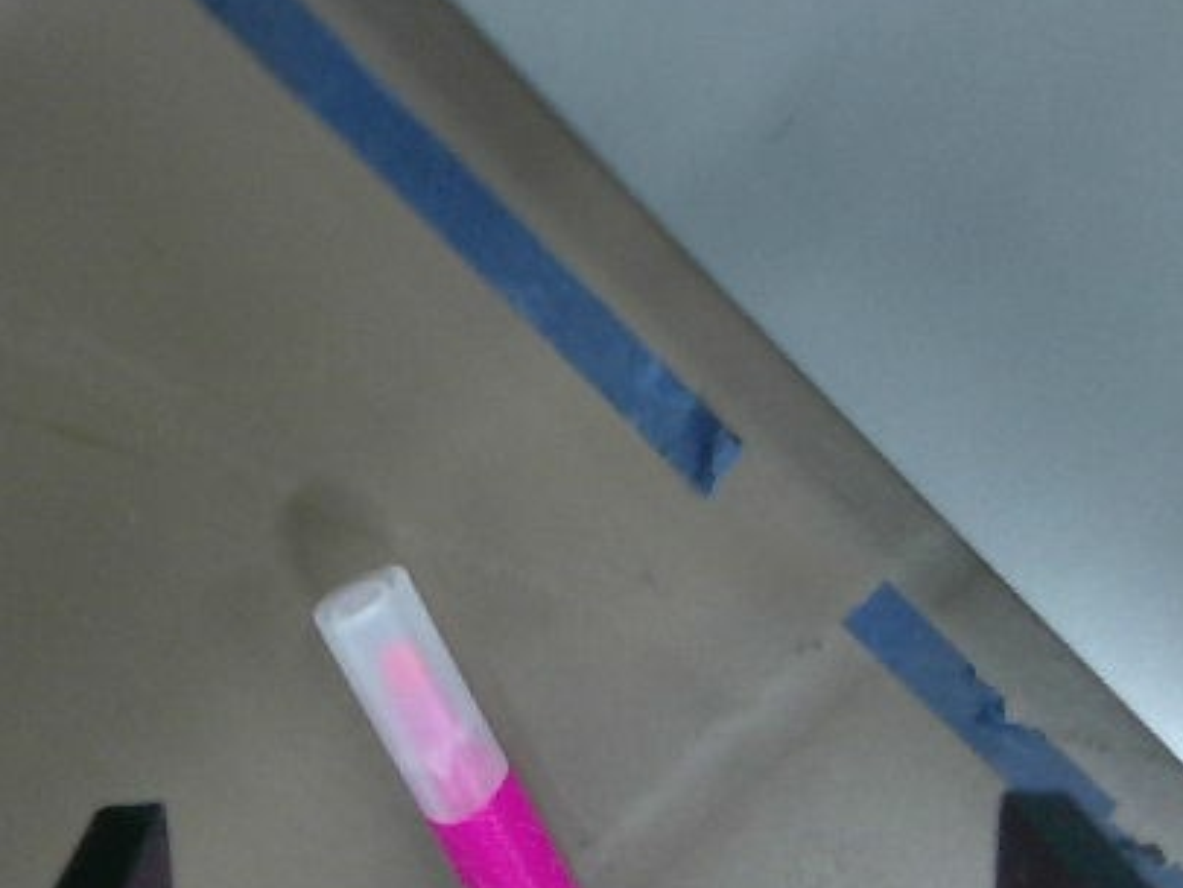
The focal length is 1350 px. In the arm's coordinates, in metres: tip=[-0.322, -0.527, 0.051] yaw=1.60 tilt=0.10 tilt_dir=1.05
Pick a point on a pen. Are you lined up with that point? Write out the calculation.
Pen: at (480, 816)
Where the gripper would land: (521, 652)
Error right in the image ≈ -0.009 m
Error up in the image ≈ -0.021 m
Image right, in the arm's axes = (cos(yaw), sin(yaw)) = (cos(1.60), sin(1.60)) = (-0.029, 1.000)
Image up, in the arm's axes = (-sin(yaw), cos(yaw)) = (-1.000, -0.029)
Move = error right × image right + error up × image up = -0.009 × (-0.029, 1.000) + (-0.021) × (-1.000, -0.029) = (0.021, -0.008) m
Target = tip + move = (-0.322, -0.527) + (0.021, -0.008) = (-0.301, -0.535) m
Distance to move = √(0.021² + (-0.008)²) = 0.022 m
Lined up (within 0.02 m)? 0.022 ≥ 0.02, so no
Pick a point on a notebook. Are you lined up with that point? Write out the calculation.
Notebook: at (991, 77)
Where the gripper would land: (521, 652)
Error right in the image ≈ 0.066 m
Error up in the image ≈ 0.087 m
Image right, in the arm's axes = (cos(yaw), sin(yaw)) = (cos(1.60), sin(1.60)) = (-0.029, 1.000)
Image up, in the arm's axes = (-sin(yaw), cos(yaw)) = (-1.000, -0.029)
Move = error right × image right + error up × image up = 0.066 × (-0.029, 1.000) + 0.087 × (-1.000, -0.029) = (-0.089, 0.063) m
Target = tip + move = (-0.322, -0.527) + (-0.089, 0.063) = (-0.411, -0.464) m
Distance to move = √((-0.089)² + 0.063²) = 0.109 m
Lined up (within 0.02 m)? 0.109 ≥ 0.02, so no
